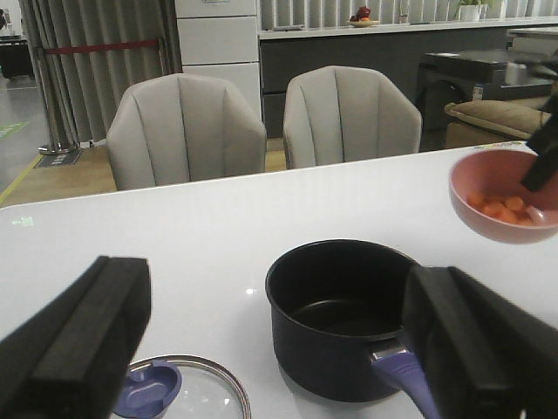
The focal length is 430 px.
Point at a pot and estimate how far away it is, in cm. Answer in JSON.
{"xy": [336, 291], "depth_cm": 52.5}
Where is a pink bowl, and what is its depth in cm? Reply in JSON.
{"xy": [494, 172], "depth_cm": 52.0}
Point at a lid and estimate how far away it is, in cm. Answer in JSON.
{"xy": [207, 392], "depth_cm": 42.4}
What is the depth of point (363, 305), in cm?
51.2
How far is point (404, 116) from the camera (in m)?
1.365
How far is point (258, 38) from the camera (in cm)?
278.0
